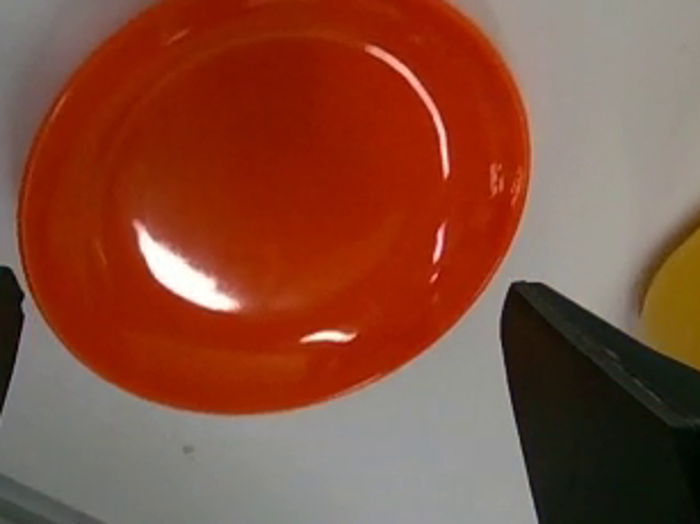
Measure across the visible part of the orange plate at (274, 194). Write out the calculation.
Physical size ≈ 15.0 cm
Opposite edges: (23, 187), (525, 187)
Size in the image = 525 - 23 = 502 px
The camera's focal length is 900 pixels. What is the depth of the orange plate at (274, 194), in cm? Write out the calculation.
Distance from the camera = focal length * physical size / size in the image = 900 * 15.0 / 502 = 26.9 cm
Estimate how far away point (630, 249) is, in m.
0.323
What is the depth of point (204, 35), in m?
0.233
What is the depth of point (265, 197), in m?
0.267
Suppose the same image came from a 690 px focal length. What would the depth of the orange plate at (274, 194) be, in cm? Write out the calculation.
Distance from the camera = focal length * physical size / size in the image = 690 * 15.0 / 502 = 20.6 cm
